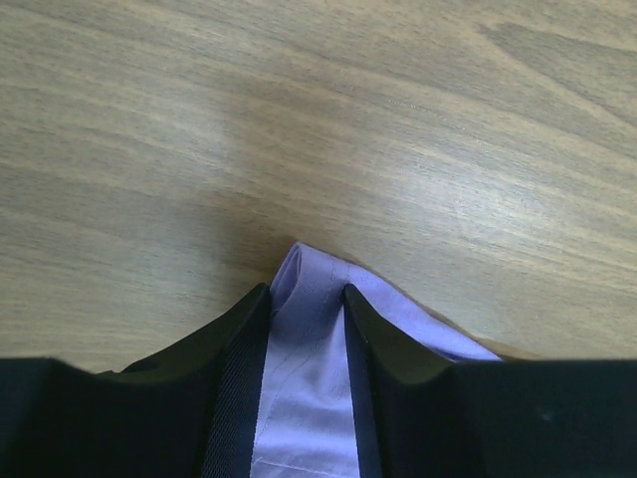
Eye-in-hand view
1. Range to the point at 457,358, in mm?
I'd say 169mm.
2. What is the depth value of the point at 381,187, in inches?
Depth: 5.8in.
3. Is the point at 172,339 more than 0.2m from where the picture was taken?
No
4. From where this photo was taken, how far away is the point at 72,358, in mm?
Roughly 150mm.
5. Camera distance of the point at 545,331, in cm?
Estimated at 17.6cm.
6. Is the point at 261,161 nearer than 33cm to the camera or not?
Yes
